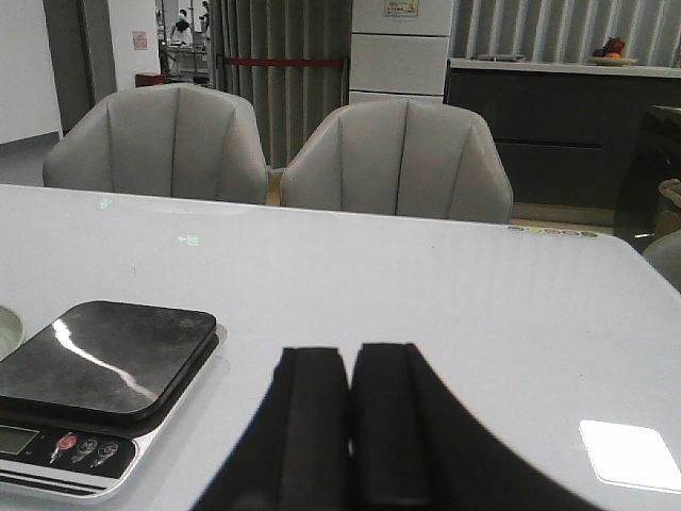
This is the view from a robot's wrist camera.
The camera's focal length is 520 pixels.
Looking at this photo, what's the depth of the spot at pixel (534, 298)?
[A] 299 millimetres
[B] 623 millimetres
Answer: B
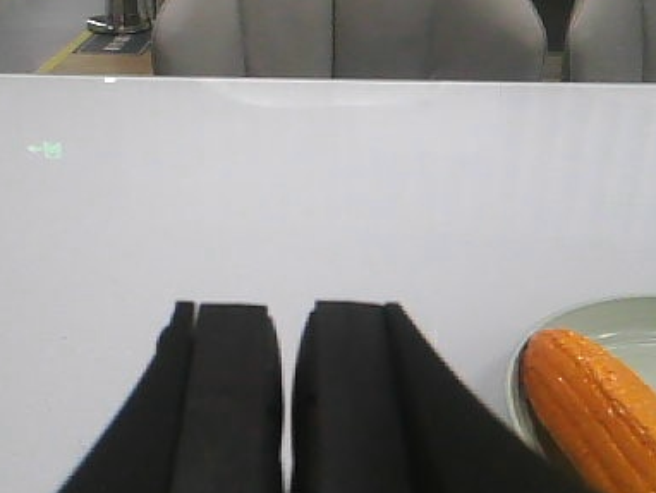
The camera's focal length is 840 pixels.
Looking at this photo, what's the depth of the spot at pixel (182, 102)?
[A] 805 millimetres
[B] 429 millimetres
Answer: A
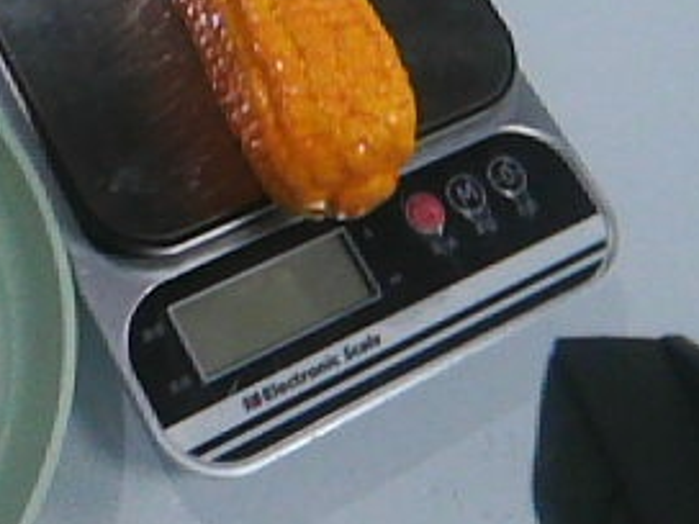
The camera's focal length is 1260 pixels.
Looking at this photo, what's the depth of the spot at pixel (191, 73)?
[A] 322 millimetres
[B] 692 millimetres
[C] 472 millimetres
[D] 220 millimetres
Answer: A
